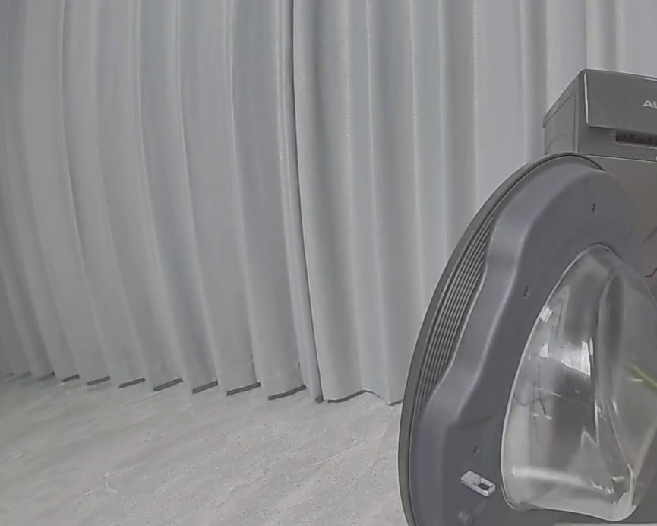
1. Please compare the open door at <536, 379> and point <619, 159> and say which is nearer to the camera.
open door at <536, 379>
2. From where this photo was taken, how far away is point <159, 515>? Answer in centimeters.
83.1
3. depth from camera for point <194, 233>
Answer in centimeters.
129.8
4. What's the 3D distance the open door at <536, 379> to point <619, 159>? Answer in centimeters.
39.4
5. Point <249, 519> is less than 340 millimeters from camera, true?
No.
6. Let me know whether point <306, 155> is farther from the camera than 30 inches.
Yes.
